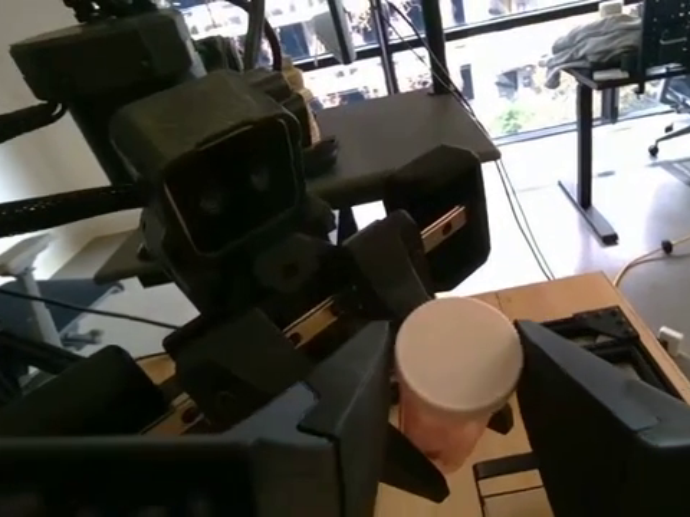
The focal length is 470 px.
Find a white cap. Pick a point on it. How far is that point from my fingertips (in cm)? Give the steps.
Where the fingertips would meet: at (459, 337), depth ≈ 10.9 cm
White cap: at (459, 366), depth ≈ 9.3 cm
Ahead = object depth − fingertip depth = 9.3 − 10.9 = -1.6 cm
Right of the fingertips ≈ -0.2 cm
Down from the fingertips ≈ 0.3 cm
Total distance = √(ahead² + right² + down²) = √((-1.6)² + (-0.2)² + 0.3²) = 1.6 cm
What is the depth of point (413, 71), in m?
3.147
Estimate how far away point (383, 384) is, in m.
0.085
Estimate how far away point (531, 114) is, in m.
3.440
